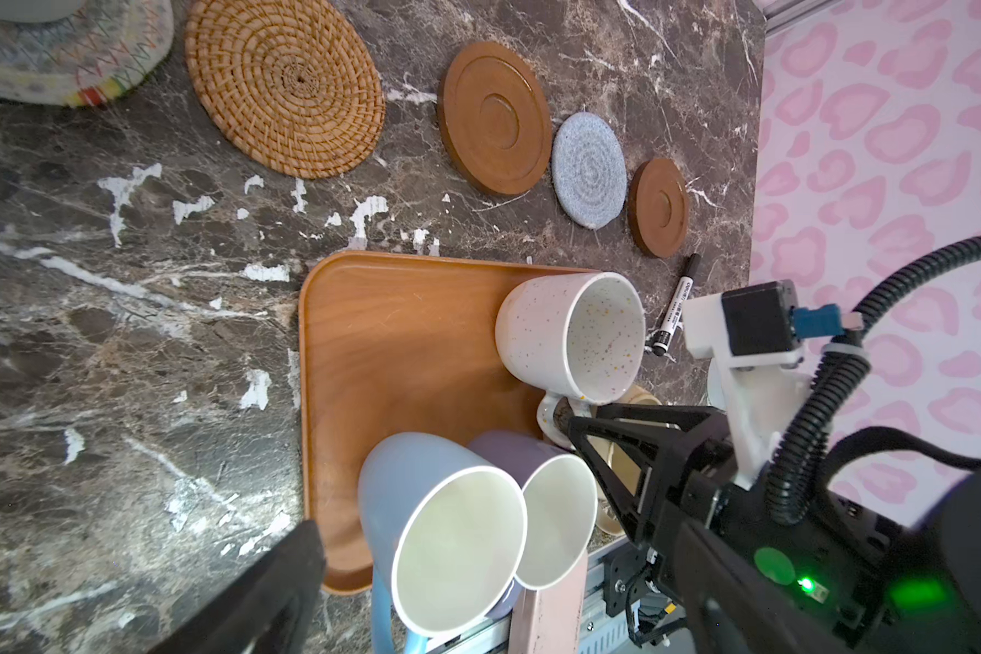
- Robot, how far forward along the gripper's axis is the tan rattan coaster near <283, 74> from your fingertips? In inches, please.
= 7.9
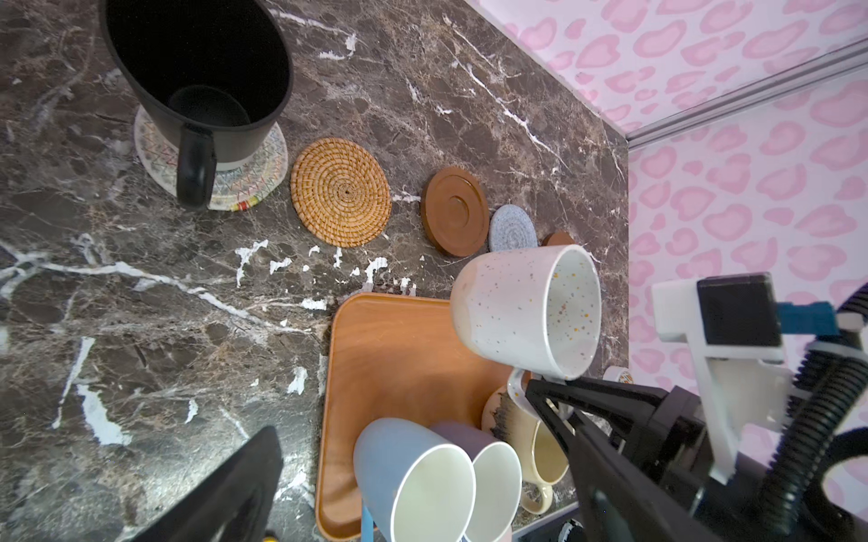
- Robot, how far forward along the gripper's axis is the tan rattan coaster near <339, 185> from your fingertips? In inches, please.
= 9.9
